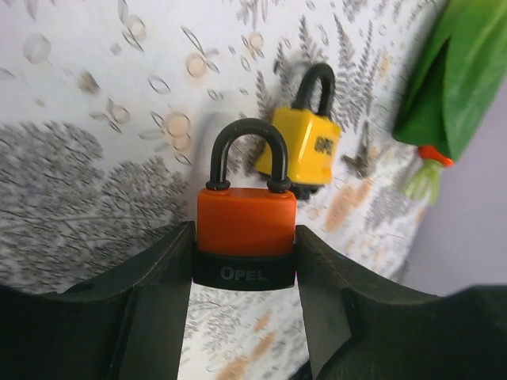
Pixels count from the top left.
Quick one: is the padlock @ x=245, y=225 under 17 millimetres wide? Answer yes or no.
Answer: no
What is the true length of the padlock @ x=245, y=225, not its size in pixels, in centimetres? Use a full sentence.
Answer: The object referred to as the padlock @ x=245, y=225 is roughly 7.1 centimetres long.
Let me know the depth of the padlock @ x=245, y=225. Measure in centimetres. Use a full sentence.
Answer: Along the camera's viewing axis, the padlock @ x=245, y=225 is 12.7 centimetres out.
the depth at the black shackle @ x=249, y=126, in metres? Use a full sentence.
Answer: Relative to the camera, the black shackle @ x=249, y=126 sits at a depth of 0.125 metres.
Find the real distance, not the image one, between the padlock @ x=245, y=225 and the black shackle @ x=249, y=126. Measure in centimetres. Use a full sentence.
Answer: The actual distance between the padlock @ x=245, y=225 and the black shackle @ x=249, y=126 is close to 4.0 centimetres.
